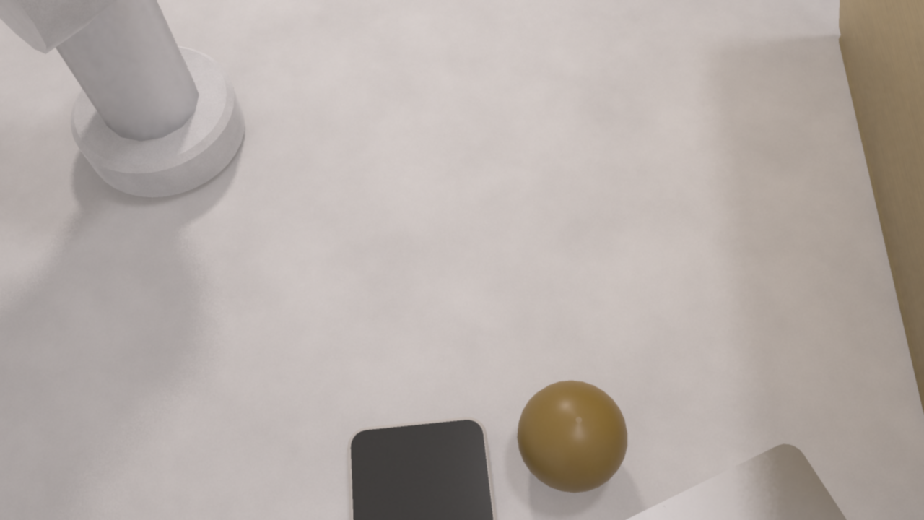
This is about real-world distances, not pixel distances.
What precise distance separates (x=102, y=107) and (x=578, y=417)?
0.328 metres

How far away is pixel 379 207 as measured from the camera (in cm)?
50.6

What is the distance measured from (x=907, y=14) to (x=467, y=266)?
26.4cm

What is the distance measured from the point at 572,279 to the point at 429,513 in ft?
0.539

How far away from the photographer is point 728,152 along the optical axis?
20.66 inches

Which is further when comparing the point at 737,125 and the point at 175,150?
the point at 737,125

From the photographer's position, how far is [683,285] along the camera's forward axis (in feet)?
1.569

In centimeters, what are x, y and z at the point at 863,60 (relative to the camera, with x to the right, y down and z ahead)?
(24.7, -12.3, 48.2)

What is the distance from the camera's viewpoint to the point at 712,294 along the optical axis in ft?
1.560

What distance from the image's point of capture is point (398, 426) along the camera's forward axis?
16.91 inches

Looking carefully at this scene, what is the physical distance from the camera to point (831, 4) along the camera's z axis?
0.587 meters

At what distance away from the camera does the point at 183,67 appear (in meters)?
0.479

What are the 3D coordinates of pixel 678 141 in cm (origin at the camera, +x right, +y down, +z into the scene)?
(14.6, -8.0, 52.9)

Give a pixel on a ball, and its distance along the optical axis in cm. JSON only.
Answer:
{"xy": [572, 436], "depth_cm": 37.9}

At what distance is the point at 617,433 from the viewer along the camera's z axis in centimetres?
38.7

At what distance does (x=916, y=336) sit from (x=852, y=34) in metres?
0.203

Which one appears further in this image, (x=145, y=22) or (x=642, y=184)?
(x=642, y=184)

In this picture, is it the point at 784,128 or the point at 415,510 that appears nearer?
the point at 415,510
